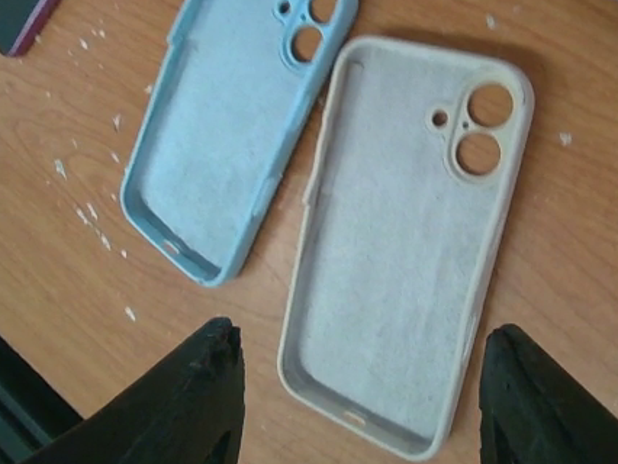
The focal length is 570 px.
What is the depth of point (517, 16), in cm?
19.5
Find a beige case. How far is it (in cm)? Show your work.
Location: (402, 231)
Edge pixels: (352, 428), (443, 50)
Span in the image = sqrt((443 - 352)^2 + (428 - 50)^2) = 389 px
True span: about 15.7 cm
Depth = focal length * true span / span in the image = 570 * 15.7 / 389 = 23.0 cm
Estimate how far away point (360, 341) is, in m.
0.231
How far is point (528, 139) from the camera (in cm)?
19.6
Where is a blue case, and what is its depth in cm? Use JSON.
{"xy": [234, 94], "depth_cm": 25.1}
